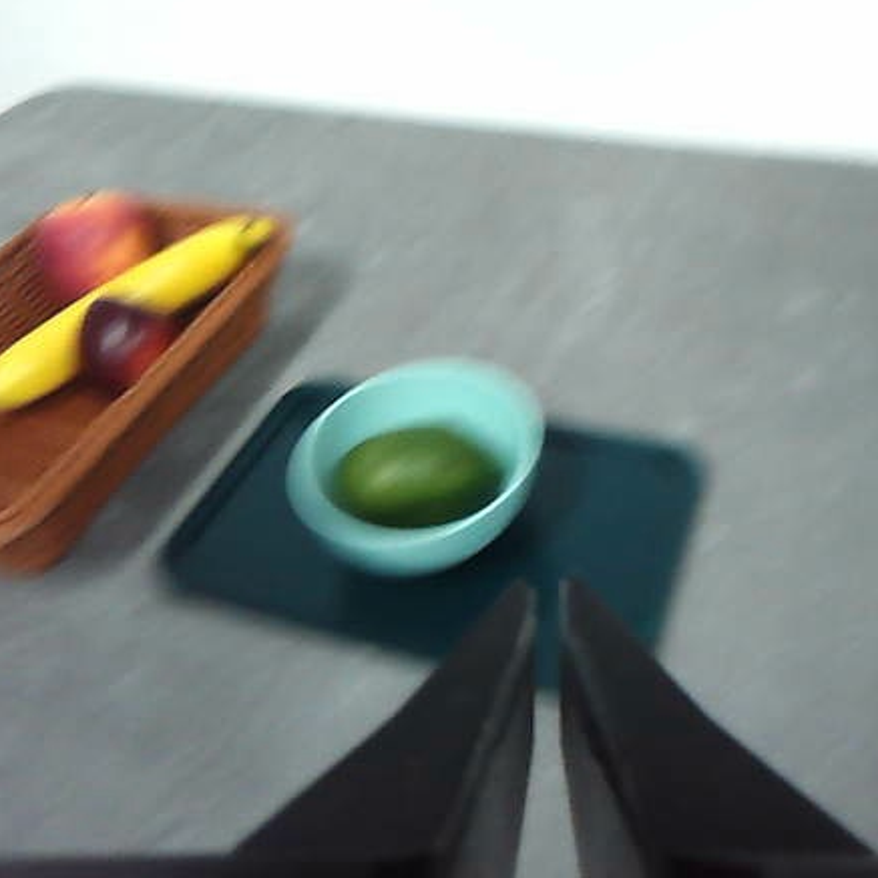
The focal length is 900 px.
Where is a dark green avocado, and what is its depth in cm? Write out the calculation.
Location: (410, 475)
Edges: (330, 494), (500, 460)
Span in pixels = √((500 − 330)² + (494 − 460)²) = 173 px
True span ≈ 9.0 cm
Depth = focal length × true span ÷ span in pixels = 900 × 9.0 ÷ 173 = 46.8 cm
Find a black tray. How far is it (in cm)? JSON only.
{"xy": [607, 517], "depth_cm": 48.6}
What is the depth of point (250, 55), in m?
0.891
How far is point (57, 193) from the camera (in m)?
0.799
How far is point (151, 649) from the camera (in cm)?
44.9
